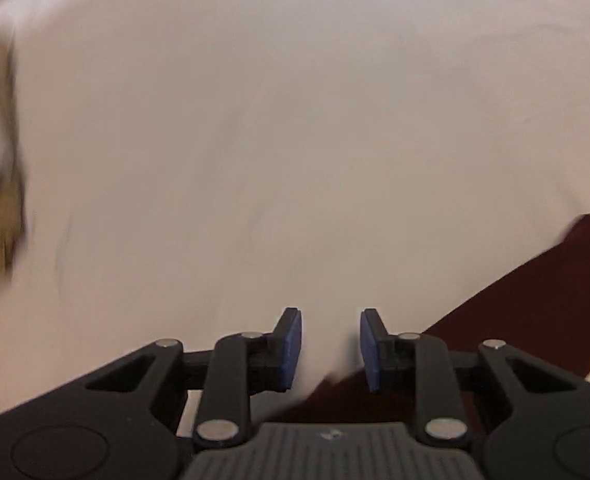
Estimate the real-world distance between the point at (312,62) and the point at (247,287). Measure in millimetres.
202
Between the point at (566,291) and the point at (422,148), how much farther out is the latter? Measure in millimetres.
63
So how far away from us is the point at (312,62) in this picture? Measure in millimetres.
315
The point at (247,287) is how far from the camera? Measure in millimetres.
241
Which lies at a shorter distance from the camera: the point at (369,146) or the point at (44,6)?
point at (369,146)
